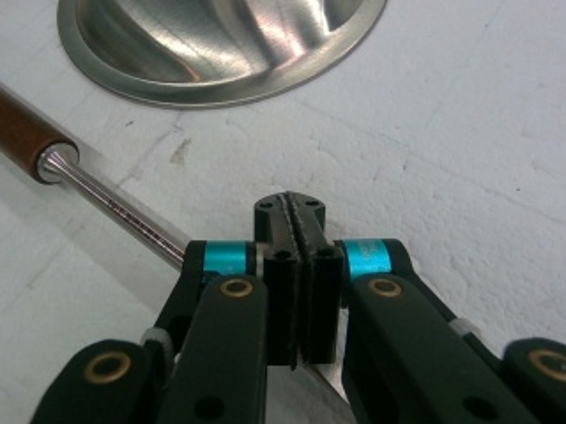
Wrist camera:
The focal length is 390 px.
Find the depth of the point at (280,96). Roughly is fine. Answer in a sentence.
The depth of the point at (280,96) is 0.14 m.
Depth-wise, which is further back, the point at (147,110) or the point at (471,221)? Answer in a sentence.
Of the point at (147,110) and the point at (471,221), the one with the larger depth is the point at (147,110).
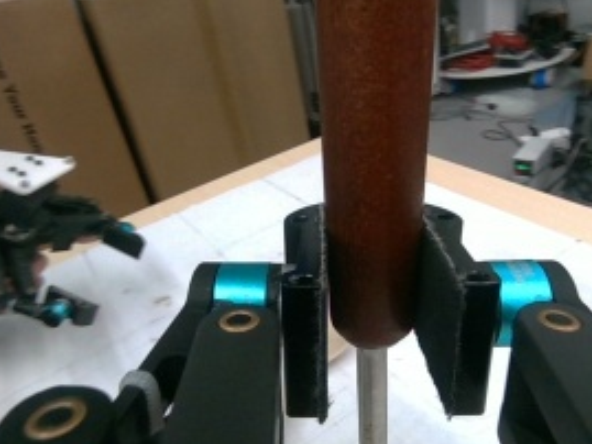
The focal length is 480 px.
Find the depth of the handle at (377,128). Roughly is fine. Answer in a sentence.
The depth of the handle at (377,128) is 0.08 m.
Depth-wise, which is further back, the point at (16,135) or the point at (342,168)? Answer in a sentence.
Of the point at (16,135) and the point at (342,168), the one with the larger depth is the point at (16,135).
